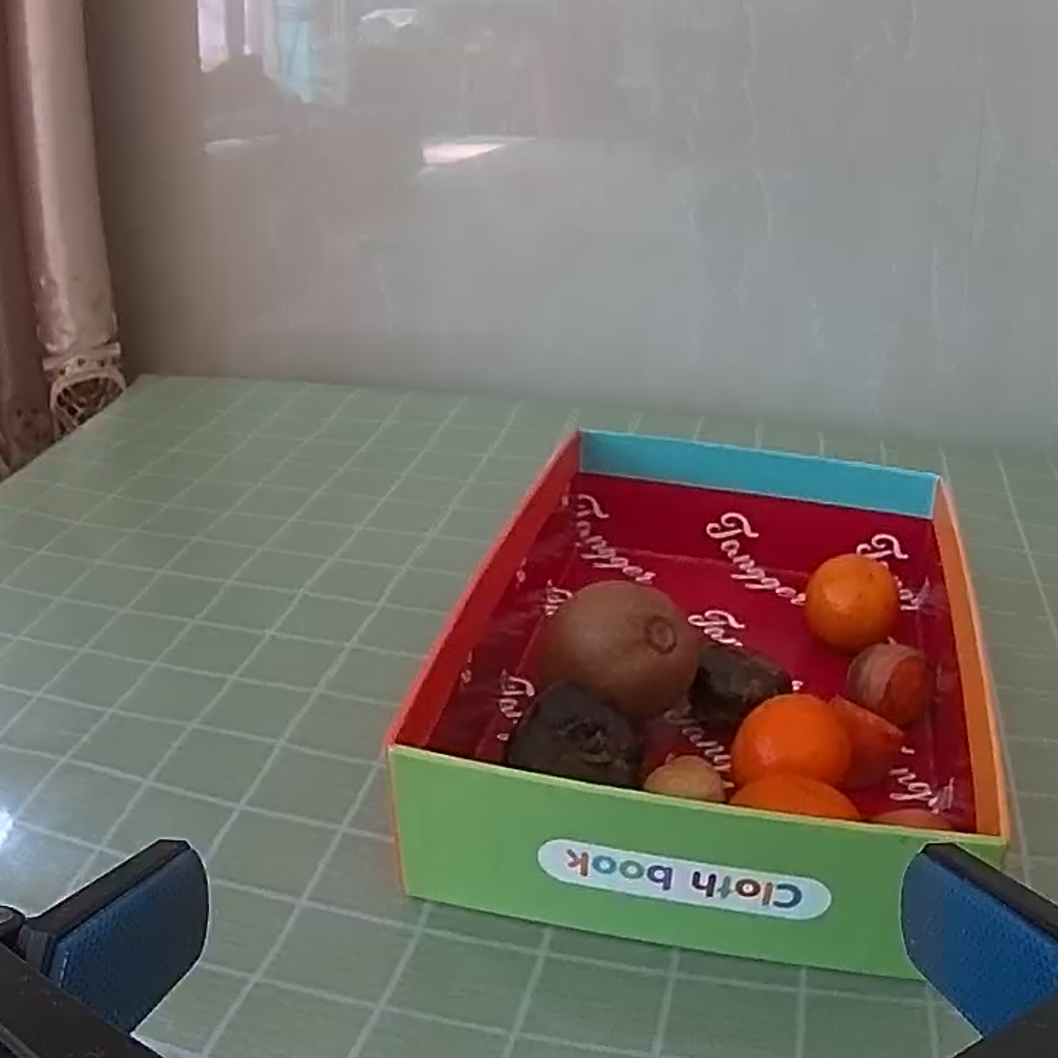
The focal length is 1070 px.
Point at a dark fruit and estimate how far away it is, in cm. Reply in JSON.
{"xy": [570, 733], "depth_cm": 31.9}
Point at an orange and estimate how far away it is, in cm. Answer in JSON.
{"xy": [846, 597], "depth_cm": 39.6}
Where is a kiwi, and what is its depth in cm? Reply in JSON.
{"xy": [626, 643], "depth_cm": 33.1}
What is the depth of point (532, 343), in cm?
68.0
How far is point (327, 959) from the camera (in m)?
0.275
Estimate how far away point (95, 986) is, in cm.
9.8
